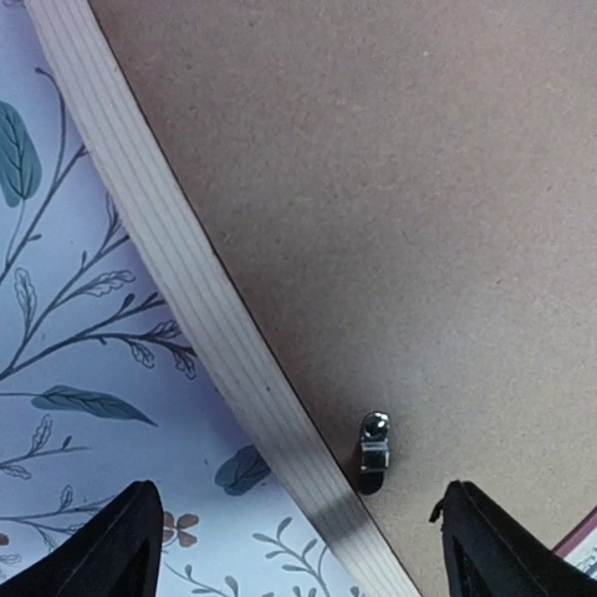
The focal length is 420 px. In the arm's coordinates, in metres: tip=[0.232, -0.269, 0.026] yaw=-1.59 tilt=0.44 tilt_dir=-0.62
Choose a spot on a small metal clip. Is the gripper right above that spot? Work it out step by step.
Small metal clip: pixel (374, 428)
Going straight down, the gripper lands at: (297, 497)
Gap right in the picture ≈ 0.024 m
Gap up in the picture ≈ 0.013 m
Picture right, in the arm's axes = (cos(yaw), sin(yaw)) = (cos(-1.59), sin(-1.59)) = (-0.019, -1.000)
Picture up, in the arm's axes = (-sin(yaw), cos(yaw)) = (1.000, -0.019)
Move = gap right × picture right + gap up × picture up = 0.024 × (-0.019, -1.000) + 0.013 × (1.000, -0.019) = (0.013, -0.024) m
Target = tip + move = (0.232, -0.269) + (0.013, -0.024) = (0.245, -0.293) m
Distance to move = √(0.013² + (-0.024)²) = 0.027 m
Lined up (within 0.02 m)? 0.027 ≥ 0.02, so no
